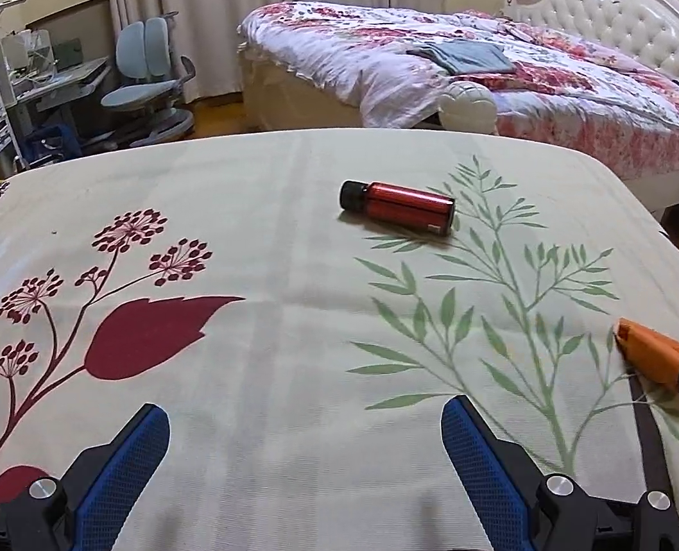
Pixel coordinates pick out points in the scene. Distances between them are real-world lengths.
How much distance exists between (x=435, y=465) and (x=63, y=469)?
0.150 metres

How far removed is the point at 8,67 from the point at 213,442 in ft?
7.353

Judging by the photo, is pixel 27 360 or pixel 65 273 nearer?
pixel 27 360

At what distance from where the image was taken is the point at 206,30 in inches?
86.09

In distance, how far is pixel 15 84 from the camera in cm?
128.8

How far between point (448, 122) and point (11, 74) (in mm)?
2027

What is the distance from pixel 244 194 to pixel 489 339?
195mm

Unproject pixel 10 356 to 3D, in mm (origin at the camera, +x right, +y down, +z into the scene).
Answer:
(-185, 43, 162)

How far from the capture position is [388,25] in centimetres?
119.7

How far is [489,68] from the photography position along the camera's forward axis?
2.052 feet

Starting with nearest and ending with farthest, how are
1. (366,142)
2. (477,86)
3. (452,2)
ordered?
(366,142) → (477,86) → (452,2)

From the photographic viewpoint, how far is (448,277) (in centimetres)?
20.6

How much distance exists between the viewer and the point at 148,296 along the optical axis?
19.7cm

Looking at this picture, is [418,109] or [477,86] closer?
[477,86]

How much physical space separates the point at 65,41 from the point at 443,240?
9.572 feet

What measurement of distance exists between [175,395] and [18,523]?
0.106m

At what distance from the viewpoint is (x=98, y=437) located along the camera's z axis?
132 mm

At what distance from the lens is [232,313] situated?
18.8 centimetres

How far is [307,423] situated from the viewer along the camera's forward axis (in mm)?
143

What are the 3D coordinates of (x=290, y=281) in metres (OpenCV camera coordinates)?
(-0.026, 0.003, 0.205)

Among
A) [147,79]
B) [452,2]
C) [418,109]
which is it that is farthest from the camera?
[452,2]

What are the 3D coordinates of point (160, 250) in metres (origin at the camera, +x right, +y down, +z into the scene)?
(-0.113, -0.017, 0.231)

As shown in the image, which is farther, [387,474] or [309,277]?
[309,277]
